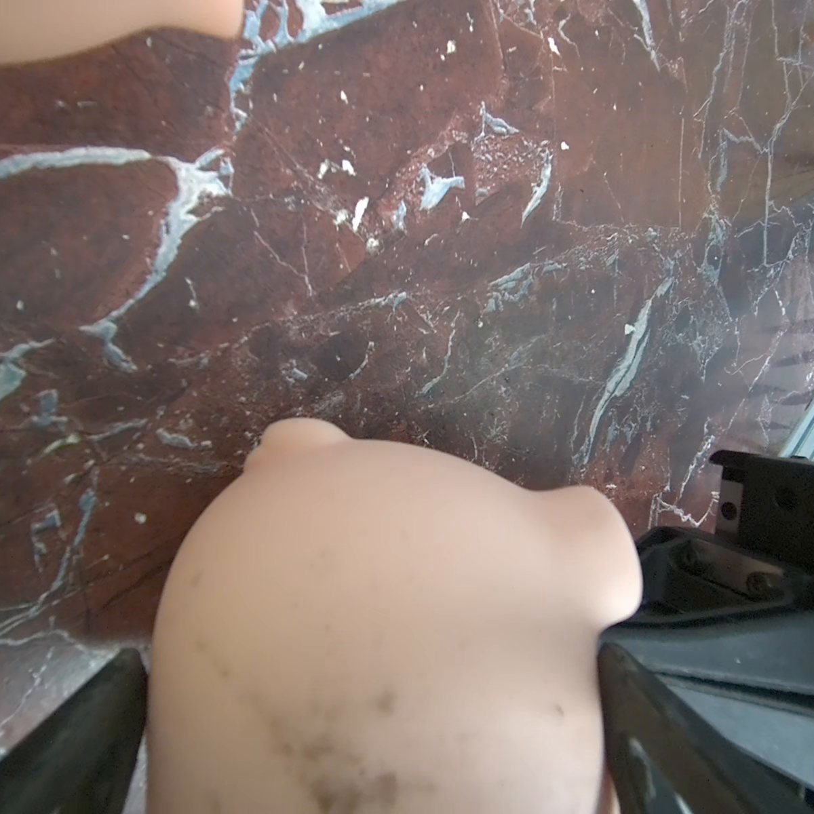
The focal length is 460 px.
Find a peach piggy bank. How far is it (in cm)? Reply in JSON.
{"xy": [393, 597], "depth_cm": 7.7}
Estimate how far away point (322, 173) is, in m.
0.155
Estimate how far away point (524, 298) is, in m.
0.212
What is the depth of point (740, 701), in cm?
10.7
